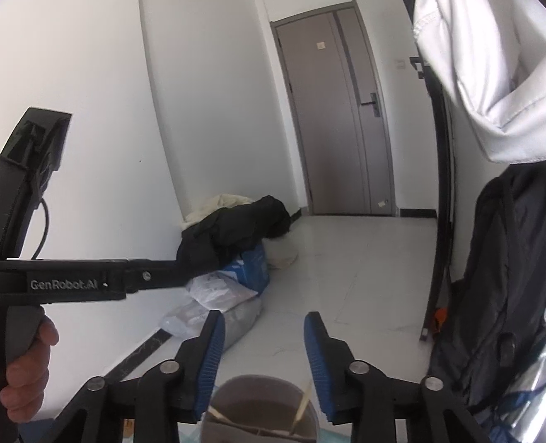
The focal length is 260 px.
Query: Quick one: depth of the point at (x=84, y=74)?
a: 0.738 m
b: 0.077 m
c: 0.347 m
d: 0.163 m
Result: a
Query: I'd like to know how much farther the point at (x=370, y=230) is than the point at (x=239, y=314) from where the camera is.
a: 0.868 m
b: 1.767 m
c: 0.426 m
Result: a
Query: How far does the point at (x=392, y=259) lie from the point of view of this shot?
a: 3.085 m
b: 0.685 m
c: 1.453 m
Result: c
